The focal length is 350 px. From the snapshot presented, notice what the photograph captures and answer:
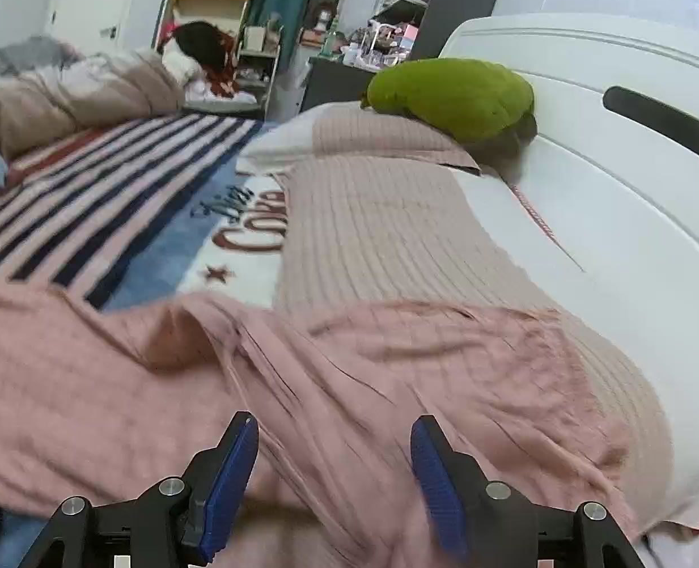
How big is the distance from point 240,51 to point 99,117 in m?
1.79

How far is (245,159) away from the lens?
0.66m

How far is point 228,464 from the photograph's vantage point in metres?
0.07

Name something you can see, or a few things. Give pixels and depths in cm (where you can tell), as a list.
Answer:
- white headboard (651, 202)
- beige pillow (377, 137): 62.0 cm
- green plush (453, 97): 57.0 cm

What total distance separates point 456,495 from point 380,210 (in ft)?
1.27

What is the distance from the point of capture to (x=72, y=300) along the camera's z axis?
237 mm

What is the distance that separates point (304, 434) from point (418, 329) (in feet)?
0.35

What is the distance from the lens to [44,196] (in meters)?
0.42

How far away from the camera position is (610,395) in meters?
0.17

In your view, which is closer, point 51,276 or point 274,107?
point 51,276

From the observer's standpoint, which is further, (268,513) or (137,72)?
(137,72)

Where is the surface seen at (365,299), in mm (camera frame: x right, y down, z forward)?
(12, 12, 275)

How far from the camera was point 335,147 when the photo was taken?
628 millimetres

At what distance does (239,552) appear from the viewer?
11.1 centimetres

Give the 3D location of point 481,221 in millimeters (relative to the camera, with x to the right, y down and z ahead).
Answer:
(186, -93, 469)

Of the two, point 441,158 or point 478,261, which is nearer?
point 478,261

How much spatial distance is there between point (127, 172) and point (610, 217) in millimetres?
829

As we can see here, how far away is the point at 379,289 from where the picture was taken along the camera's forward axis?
0.943ft
